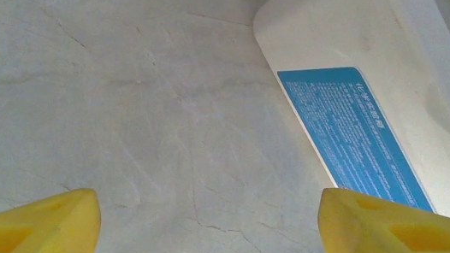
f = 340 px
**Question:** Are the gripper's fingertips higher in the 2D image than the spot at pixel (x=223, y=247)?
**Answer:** Yes.

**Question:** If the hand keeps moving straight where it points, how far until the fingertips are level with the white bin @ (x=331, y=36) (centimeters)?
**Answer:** Close to 8.3 cm.

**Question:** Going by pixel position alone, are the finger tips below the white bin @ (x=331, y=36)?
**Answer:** Yes.

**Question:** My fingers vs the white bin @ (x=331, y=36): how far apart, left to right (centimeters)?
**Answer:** Should be 5.8 cm to the right.

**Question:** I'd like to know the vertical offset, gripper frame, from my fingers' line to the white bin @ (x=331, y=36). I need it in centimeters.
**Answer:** 2.2 cm up relative to the gripper axis.

